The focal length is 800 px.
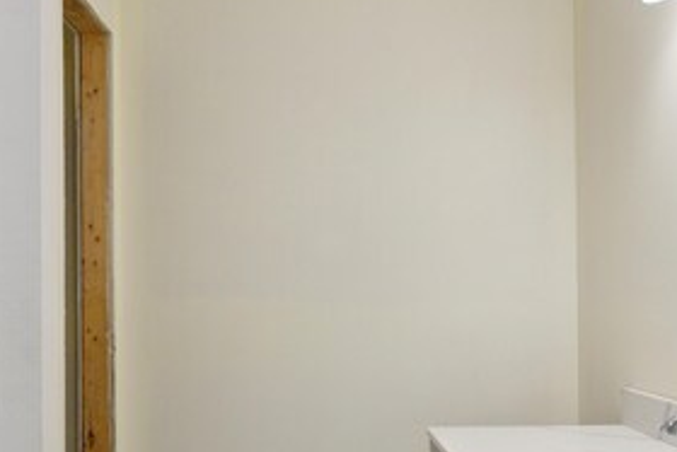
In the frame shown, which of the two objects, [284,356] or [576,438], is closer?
[576,438]

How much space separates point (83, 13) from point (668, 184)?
1666 mm

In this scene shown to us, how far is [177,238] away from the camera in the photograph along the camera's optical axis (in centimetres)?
259

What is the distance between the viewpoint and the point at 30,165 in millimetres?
1814

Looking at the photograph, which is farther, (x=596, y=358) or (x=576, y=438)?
(x=596, y=358)

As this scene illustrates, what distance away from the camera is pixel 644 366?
209 cm

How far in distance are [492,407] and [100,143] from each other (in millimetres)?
1505

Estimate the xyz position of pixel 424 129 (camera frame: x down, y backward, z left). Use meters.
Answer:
(-0.31, -2.66, -0.28)

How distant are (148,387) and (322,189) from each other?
0.86 metres

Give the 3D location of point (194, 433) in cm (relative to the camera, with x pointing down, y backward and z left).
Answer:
(68, -253, 47)

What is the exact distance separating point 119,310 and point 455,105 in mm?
1277

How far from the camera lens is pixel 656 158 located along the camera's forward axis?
207cm

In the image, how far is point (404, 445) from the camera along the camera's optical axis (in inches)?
101

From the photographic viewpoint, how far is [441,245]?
2.62 meters

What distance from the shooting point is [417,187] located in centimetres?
263

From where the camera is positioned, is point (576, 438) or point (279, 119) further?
point (279, 119)

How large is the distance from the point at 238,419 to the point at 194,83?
110cm

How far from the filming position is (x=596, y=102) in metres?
2.51

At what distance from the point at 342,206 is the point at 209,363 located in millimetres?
670

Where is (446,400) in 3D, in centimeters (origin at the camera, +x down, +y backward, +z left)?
(58, -258, -35)

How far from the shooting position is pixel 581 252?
103 inches
